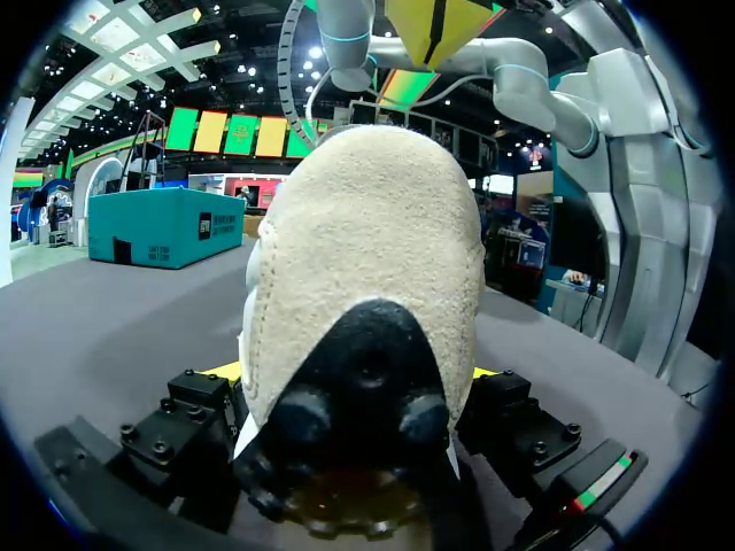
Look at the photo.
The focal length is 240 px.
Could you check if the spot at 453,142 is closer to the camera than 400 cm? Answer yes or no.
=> yes
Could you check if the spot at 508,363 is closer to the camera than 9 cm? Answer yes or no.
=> no
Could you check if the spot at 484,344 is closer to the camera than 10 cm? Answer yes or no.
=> no
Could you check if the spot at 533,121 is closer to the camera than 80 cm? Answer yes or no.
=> yes
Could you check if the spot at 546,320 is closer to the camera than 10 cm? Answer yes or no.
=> no
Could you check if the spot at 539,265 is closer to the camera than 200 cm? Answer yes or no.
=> no
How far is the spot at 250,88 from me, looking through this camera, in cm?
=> 373.7
